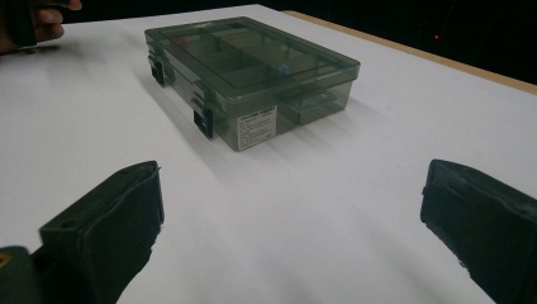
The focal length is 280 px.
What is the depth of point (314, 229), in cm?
15.9
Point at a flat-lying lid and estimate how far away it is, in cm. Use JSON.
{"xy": [248, 60], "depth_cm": 26.5}
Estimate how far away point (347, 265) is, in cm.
14.3
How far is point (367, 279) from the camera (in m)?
0.137
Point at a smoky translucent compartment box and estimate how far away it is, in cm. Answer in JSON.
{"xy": [260, 81], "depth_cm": 20.4}
